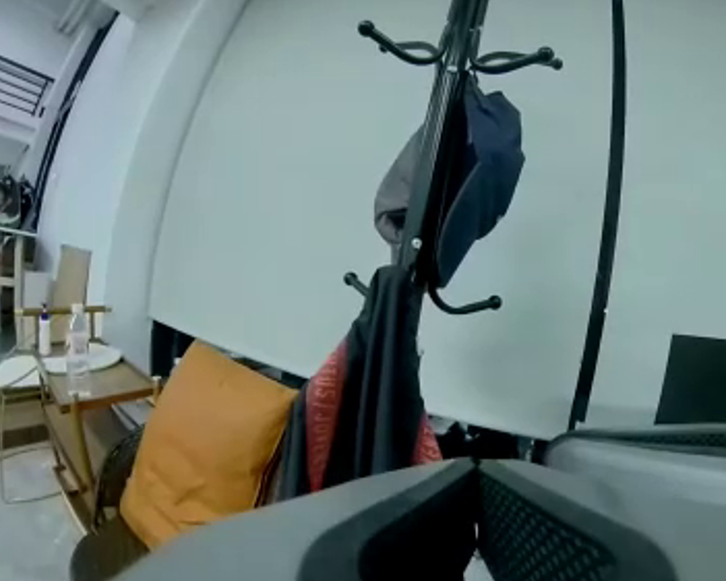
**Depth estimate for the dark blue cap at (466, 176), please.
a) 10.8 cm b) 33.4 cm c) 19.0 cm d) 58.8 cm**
b

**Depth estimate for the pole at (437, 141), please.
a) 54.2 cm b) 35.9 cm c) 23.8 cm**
b

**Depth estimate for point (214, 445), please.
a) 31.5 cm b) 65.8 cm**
b

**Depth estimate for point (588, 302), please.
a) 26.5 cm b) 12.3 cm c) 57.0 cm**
c

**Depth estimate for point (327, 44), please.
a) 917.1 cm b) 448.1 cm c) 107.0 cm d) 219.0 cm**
c

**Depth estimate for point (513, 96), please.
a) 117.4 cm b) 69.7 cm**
b

